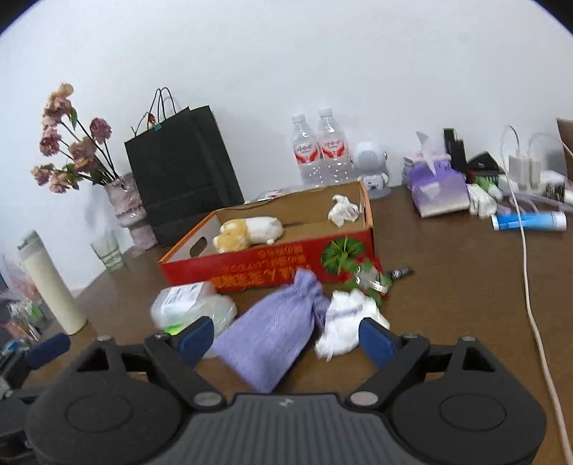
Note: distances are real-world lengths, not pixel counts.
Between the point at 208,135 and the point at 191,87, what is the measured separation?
17.9cm

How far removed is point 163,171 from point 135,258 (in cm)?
28.5

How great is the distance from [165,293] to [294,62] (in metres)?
0.589

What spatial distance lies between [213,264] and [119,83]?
29.31 inches

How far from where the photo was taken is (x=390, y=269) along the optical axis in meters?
0.346

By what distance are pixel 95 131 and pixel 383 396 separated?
77.8cm

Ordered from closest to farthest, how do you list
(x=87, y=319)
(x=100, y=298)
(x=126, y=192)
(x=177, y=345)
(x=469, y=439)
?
(x=469, y=439)
(x=177, y=345)
(x=87, y=319)
(x=100, y=298)
(x=126, y=192)

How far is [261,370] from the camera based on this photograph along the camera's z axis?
0.228 m

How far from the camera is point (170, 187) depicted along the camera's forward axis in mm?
628

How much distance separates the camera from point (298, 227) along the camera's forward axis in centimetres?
55.4

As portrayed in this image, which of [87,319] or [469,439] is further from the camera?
[87,319]

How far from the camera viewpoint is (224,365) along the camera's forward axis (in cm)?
27.6

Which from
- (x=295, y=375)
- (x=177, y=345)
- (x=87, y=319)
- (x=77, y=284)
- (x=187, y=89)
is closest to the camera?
(x=177, y=345)

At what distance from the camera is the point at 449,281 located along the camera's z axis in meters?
0.287

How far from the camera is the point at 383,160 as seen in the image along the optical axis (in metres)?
0.559

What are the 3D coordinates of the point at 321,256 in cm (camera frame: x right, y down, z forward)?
(4.3, -0.2, 33.8)

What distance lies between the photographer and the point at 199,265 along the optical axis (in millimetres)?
378

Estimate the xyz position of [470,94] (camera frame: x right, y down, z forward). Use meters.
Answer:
(0.470, -0.422, 0.465)

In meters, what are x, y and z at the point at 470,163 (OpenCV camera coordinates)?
(0.472, -0.245, 0.538)

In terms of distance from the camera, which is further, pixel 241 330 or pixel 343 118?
pixel 343 118

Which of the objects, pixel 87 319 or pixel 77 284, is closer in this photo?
pixel 87 319

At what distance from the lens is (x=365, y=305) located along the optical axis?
25.6cm

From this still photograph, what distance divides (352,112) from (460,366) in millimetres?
645
